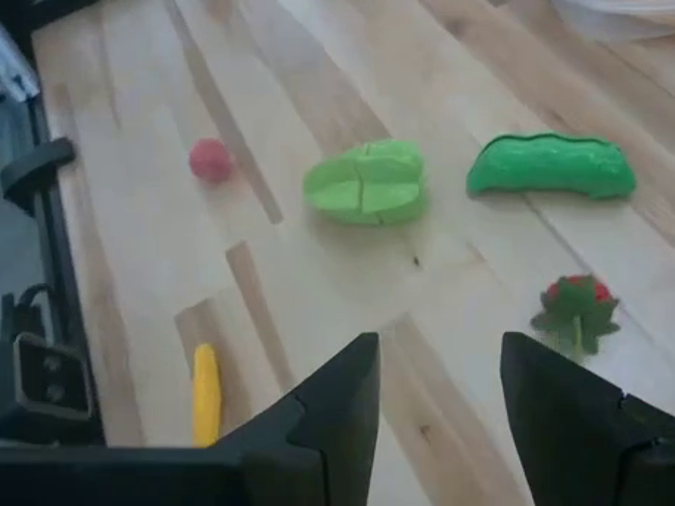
fingers to the strawberry near (575,310) forward along the gripper's pointing direction	10.8 cm.
sideways alignment to the strawberry near (575,310)	7.2 cm to the right.
